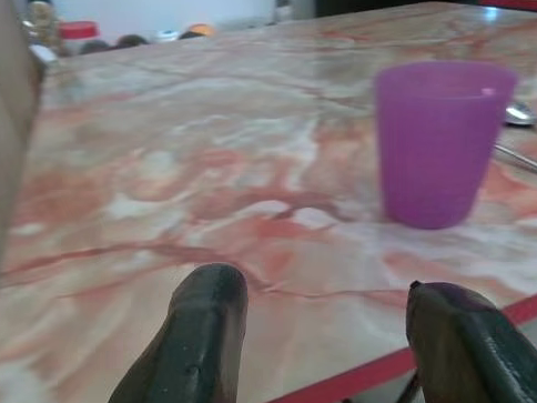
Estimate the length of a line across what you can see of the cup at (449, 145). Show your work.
True size: about 6.2 cm
Opposite edges: (377, 145), (495, 145)
Apparent size = 495 - 377 = 118 px
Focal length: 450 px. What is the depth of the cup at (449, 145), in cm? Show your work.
Distance = focal length * true size / apparent size = 450 * 6.2 / 118 = 23.6 cm
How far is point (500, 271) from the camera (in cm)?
23.0
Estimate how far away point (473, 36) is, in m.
0.697
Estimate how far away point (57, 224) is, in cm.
31.4
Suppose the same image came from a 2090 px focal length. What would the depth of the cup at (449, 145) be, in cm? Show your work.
Distance = focal length * true size / apparent size = 2090 * 6.2 / 118 = 109.8 cm
